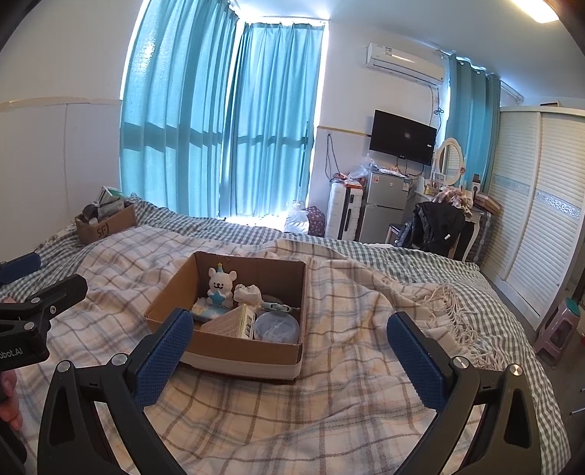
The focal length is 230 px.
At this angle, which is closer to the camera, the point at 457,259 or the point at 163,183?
the point at 163,183

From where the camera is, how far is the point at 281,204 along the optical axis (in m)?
2.607

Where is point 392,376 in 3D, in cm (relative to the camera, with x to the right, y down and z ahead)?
(14.2, 19.6, 26.6)

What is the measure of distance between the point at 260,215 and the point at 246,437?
8.254 ft

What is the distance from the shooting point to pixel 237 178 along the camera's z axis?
2.508 metres

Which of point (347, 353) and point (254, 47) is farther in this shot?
point (254, 47)

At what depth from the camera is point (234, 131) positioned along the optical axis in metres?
2.266

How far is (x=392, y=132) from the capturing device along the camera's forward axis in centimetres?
203.7

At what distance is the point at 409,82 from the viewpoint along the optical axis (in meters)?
1.843

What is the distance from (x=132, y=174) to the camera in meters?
1.036

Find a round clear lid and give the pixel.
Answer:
(277, 324)

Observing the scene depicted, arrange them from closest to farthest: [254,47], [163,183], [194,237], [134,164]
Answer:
[194,237] < [134,164] < [163,183] < [254,47]

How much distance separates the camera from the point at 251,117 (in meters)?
2.259

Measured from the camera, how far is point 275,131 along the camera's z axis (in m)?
2.312

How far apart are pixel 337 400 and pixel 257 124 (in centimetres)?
252.9

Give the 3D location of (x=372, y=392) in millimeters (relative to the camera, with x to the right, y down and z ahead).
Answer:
(106, 205, 246)

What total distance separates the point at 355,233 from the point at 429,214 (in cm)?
89.1

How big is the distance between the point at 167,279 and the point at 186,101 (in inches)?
58.88
